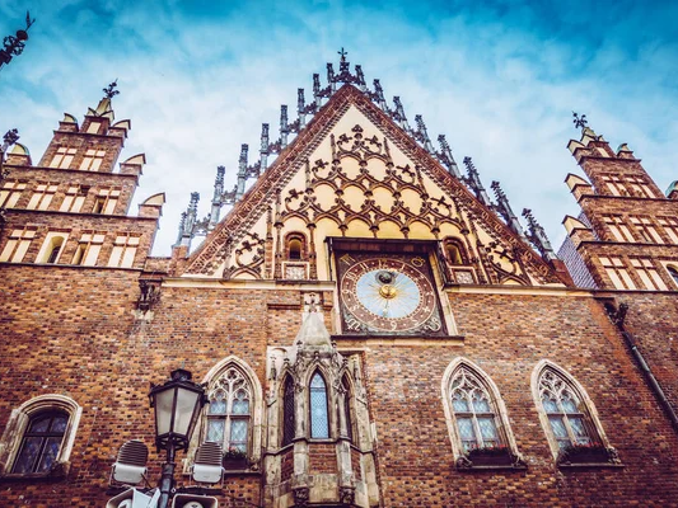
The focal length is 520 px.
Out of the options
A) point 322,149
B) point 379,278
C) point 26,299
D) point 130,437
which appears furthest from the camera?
point 322,149

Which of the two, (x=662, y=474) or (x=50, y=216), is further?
(x=50, y=216)

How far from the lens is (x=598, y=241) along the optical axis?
13.6 metres

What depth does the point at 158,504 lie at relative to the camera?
14.6ft

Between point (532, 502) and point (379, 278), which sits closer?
point (532, 502)

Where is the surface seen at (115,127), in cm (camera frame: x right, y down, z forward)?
(-628, -355, 1438)

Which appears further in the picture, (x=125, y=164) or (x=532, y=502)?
(x=125, y=164)

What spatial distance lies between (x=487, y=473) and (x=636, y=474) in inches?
110

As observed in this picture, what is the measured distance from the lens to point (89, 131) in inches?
560

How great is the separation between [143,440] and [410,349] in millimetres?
5185

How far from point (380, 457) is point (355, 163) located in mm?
8457

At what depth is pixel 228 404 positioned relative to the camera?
9239 millimetres

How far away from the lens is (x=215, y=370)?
9.52 meters

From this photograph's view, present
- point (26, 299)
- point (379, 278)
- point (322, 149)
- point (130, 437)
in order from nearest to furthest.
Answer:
point (130, 437), point (26, 299), point (379, 278), point (322, 149)

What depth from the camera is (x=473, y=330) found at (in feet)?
36.0

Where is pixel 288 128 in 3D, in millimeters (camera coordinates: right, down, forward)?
(-1548, -3809, 15660)

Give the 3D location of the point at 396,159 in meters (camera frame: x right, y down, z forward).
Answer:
(1.68, -2.79, 15.22)

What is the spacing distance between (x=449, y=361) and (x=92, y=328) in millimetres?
6982

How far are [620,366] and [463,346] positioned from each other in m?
3.36

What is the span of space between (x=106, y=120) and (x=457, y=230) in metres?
10.3

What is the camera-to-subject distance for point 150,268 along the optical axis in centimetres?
1109

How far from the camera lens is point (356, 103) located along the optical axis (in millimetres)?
16853

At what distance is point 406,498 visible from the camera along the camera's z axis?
8.46m
